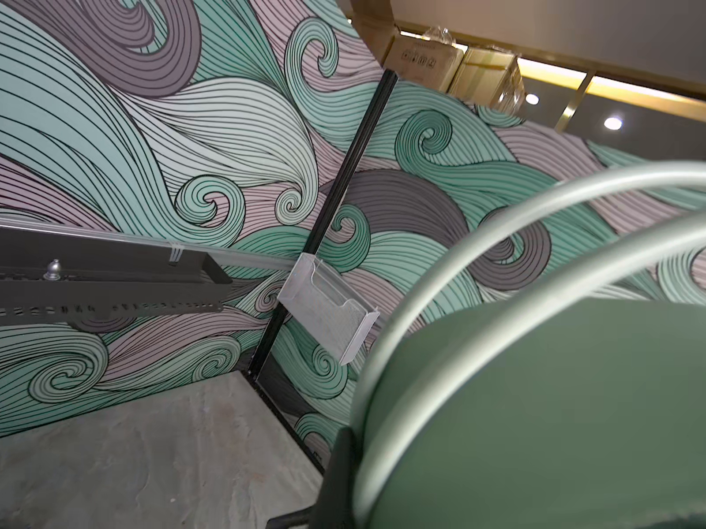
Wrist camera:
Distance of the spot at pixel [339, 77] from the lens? 0.720 metres.
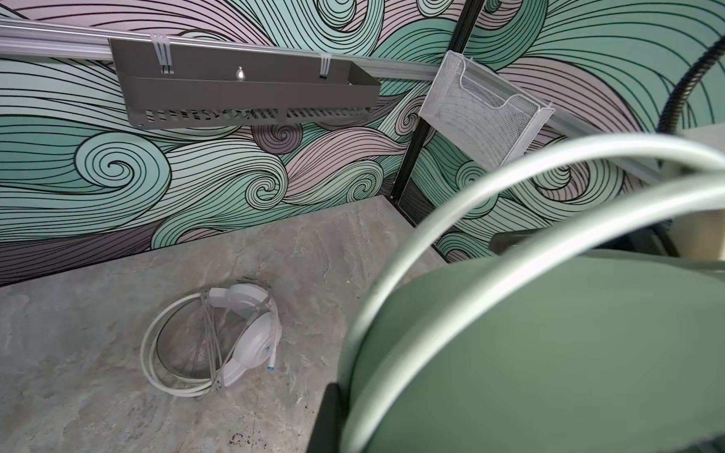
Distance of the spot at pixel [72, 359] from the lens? 0.418 metres.
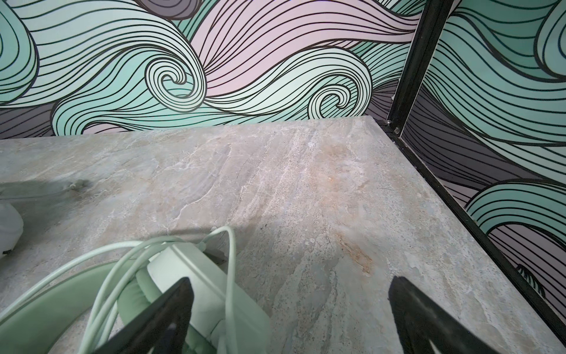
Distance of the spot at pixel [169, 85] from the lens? 0.401 metres.
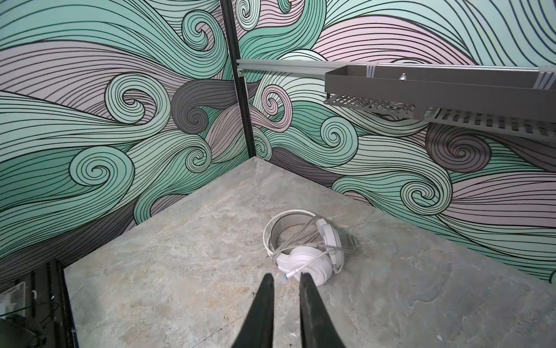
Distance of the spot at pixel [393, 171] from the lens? 0.580 metres.
